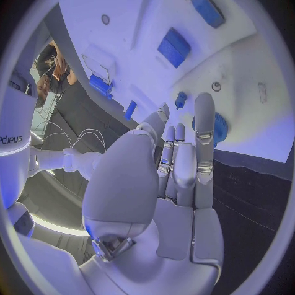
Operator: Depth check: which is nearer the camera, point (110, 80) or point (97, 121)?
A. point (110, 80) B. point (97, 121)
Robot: A. point (110, 80)
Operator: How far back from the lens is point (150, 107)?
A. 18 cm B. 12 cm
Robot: A. 18 cm
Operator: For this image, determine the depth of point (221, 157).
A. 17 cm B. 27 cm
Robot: A. 17 cm
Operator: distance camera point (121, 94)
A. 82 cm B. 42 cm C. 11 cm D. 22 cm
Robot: D. 22 cm
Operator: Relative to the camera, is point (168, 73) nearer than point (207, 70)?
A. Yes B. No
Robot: B. No
